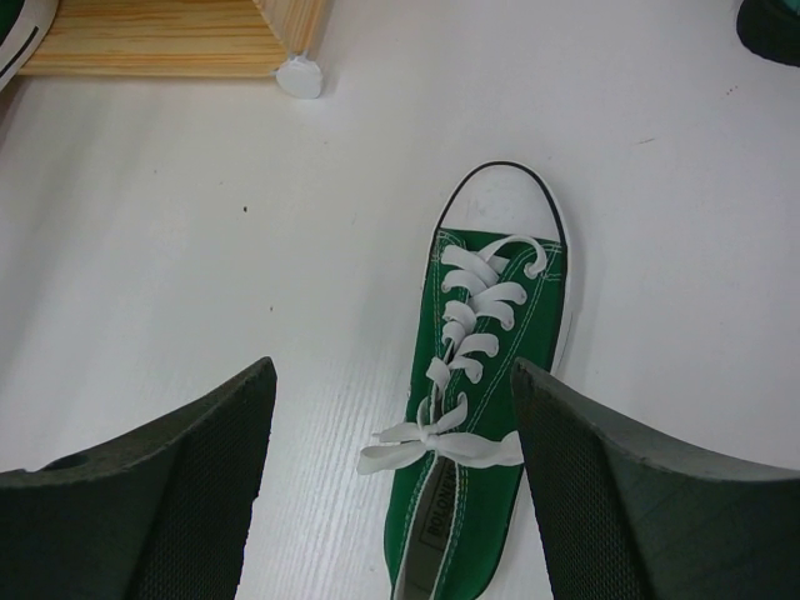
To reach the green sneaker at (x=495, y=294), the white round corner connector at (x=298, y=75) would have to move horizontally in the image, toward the right.
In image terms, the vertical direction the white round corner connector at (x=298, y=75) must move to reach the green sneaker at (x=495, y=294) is down.
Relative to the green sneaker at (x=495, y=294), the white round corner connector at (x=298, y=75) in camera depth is farther.
